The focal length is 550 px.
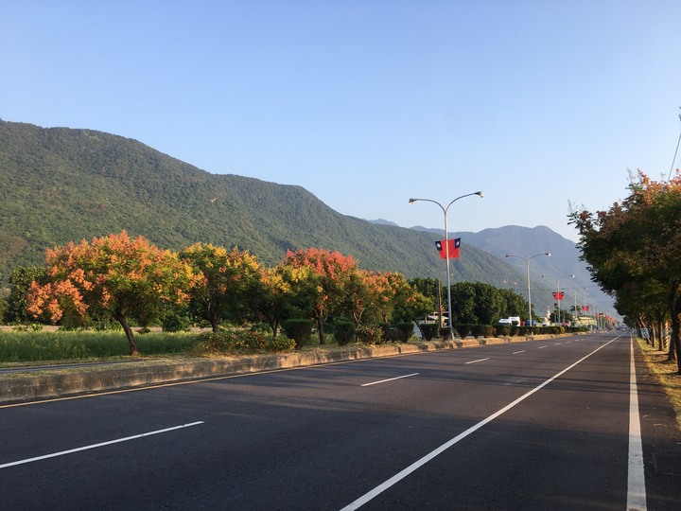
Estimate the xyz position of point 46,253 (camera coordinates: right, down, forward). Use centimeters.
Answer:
(-1397, -11, 2622)

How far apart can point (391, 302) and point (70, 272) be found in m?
28.6

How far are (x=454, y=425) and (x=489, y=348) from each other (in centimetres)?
2780

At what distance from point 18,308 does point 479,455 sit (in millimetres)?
73522

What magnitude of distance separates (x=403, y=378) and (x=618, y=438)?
8033mm

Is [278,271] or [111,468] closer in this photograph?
[111,468]

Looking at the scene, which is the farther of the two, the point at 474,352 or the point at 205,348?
the point at 474,352

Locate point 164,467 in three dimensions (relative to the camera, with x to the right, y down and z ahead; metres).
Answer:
(-2.00, 2.40, 6.24)

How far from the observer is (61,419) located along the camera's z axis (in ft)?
30.4

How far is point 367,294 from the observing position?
122ft

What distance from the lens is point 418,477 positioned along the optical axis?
5965 mm

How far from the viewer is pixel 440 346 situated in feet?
115

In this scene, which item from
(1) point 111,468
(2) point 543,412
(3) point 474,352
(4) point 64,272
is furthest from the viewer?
(3) point 474,352

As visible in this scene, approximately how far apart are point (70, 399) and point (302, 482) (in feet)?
26.3

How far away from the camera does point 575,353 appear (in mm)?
31641

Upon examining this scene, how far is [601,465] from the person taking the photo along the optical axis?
21.9ft

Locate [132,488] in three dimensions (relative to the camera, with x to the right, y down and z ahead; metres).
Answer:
(-2.07, 2.32, 5.49)

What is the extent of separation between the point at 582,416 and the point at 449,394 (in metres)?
3.21

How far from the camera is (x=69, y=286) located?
23.8 meters

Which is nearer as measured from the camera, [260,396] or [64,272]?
[260,396]

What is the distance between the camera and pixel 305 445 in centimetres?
740

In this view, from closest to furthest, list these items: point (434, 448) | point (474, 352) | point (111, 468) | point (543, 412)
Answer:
point (111, 468)
point (434, 448)
point (543, 412)
point (474, 352)

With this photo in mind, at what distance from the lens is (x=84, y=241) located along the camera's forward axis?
2575cm
